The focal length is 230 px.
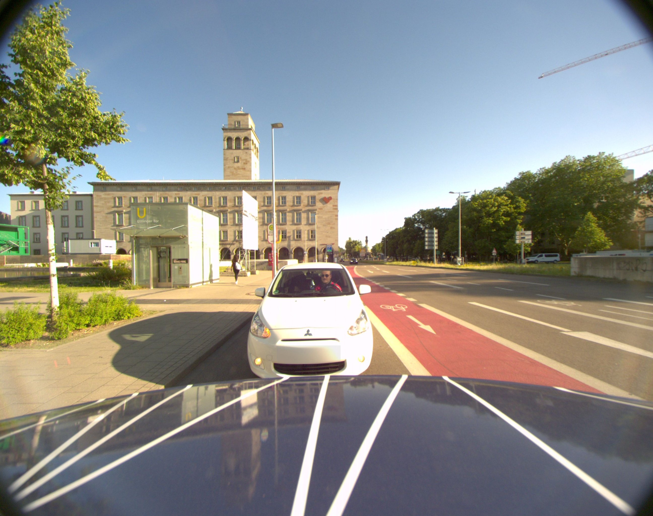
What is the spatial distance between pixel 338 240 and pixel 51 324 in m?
52.6

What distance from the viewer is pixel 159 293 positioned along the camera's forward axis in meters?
10.4

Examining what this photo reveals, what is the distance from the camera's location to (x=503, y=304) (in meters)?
7.50

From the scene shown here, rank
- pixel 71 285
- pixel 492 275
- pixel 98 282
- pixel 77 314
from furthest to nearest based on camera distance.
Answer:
pixel 492 275 > pixel 98 282 > pixel 71 285 > pixel 77 314

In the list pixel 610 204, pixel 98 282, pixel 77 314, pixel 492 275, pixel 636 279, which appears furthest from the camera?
pixel 610 204

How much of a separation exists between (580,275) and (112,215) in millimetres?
78464

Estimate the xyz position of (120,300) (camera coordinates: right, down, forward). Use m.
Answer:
(-5.60, 1.08, 6.19)

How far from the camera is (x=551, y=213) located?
5262 centimetres

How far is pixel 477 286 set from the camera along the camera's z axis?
11.7 m

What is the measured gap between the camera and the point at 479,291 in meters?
10.0

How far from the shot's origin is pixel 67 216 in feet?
192

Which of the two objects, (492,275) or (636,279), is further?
(492,275)

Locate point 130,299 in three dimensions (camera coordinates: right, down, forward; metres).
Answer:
(-7.71, 1.51, 8.95)

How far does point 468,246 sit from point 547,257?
16485mm

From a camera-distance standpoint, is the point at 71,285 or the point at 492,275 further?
the point at 492,275

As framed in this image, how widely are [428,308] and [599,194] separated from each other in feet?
245

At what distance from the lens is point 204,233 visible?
42.3 ft

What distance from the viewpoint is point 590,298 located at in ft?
26.0

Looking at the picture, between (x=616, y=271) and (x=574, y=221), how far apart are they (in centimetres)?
5573

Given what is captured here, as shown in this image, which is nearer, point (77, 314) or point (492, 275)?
point (77, 314)

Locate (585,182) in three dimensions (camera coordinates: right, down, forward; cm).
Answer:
(7010, -2109, 6236)

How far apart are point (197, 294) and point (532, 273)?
19.6 metres

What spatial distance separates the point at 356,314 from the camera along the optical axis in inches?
123
